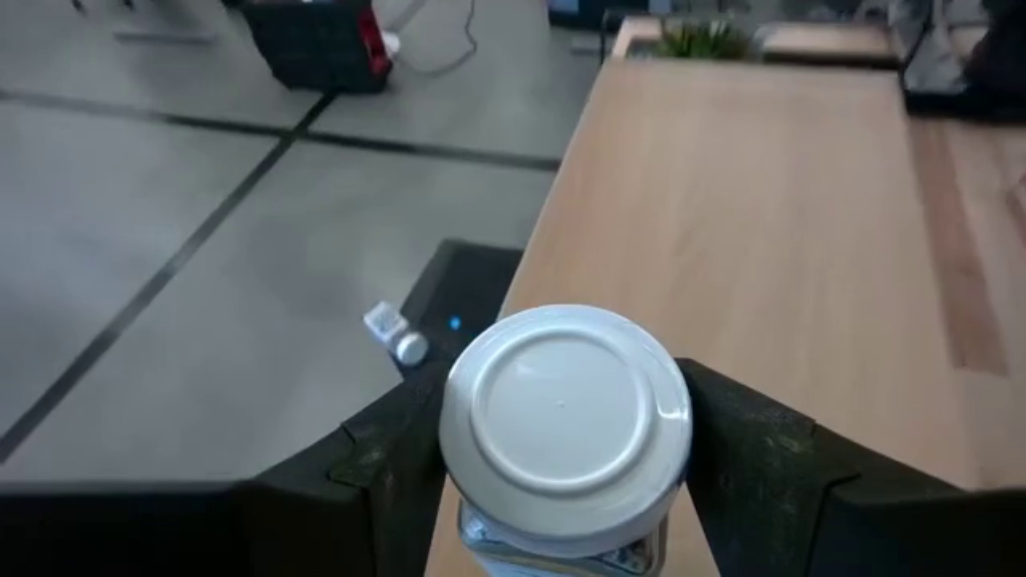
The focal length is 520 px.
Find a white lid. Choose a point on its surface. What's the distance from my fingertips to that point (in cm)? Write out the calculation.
Where the fingertips would meet: pixel (564, 384), depth ≈ 11.0 cm
White lid: pixel (565, 427), depth ≈ 8.3 cm
Forward = object depth - fingertip depth = 8.3 - 11.0 = -2.7 cm
Right of the fingertips ≈ -0.2 cm
Down from the fingertips ≈ 0.2 cm
Total distance = sqrt(forward^2 + right^2 + down^2) = sqrt((-2.7)^2 + (-0.2)^2 + 0.2^2) = 2.7 cm
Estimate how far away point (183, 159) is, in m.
2.238
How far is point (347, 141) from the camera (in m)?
2.224
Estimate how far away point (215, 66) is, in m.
2.764
